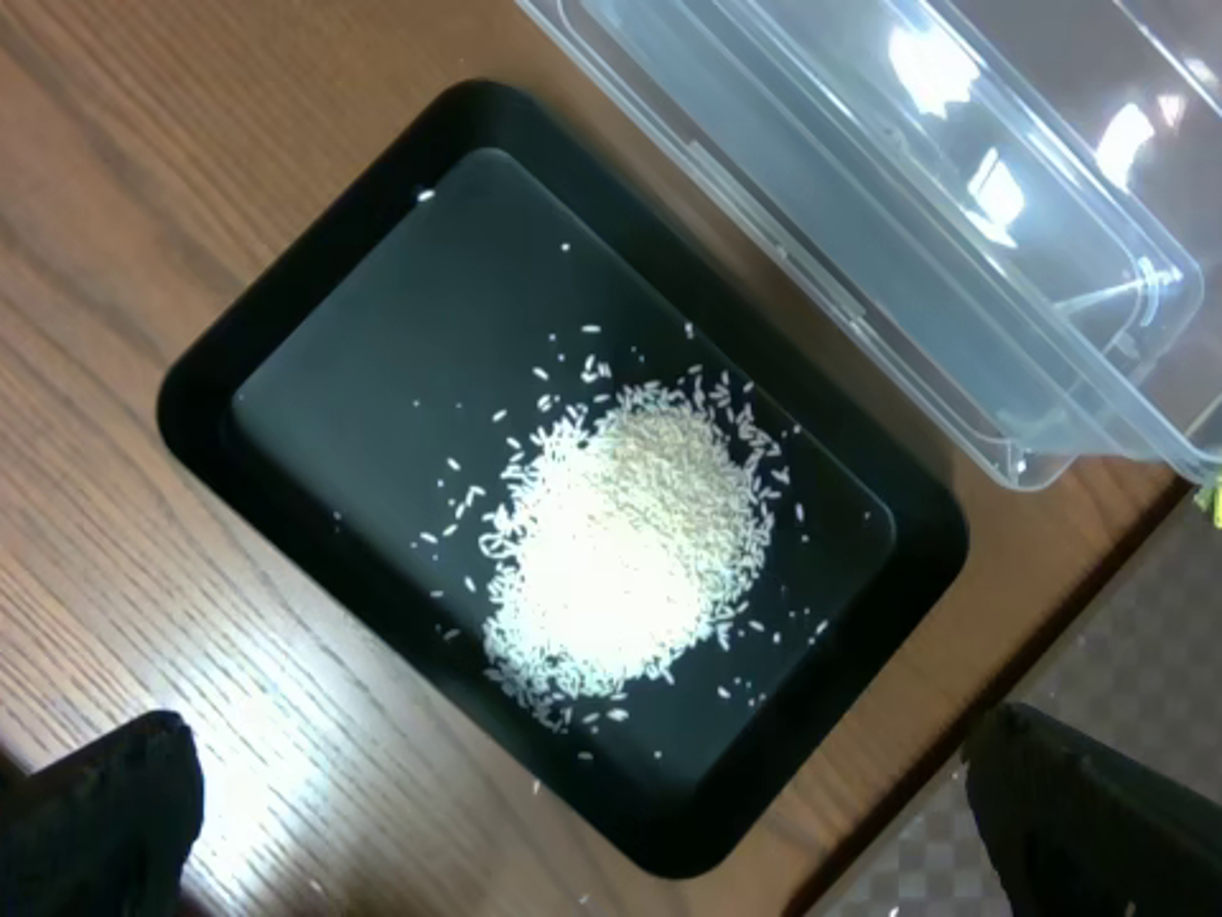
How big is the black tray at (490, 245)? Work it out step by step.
Actual size ~ 29.5 cm
Opposite edges: (305, 235), (842, 712)
Size in the image = sqrt((842 - 305)**2 + (712 - 235)**2) = 718 px
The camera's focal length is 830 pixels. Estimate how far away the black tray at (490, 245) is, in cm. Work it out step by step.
Distance = focal length * actual size / size in the image = 830 * 29.5 / 718 = 34.1 cm
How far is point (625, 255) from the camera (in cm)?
35.4
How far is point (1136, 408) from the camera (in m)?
0.26
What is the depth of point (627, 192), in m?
0.35
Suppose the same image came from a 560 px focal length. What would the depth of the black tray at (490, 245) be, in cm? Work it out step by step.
Distance = focal length * actual size / size in the image = 560 * 29.5 / 718 = 23.0 cm
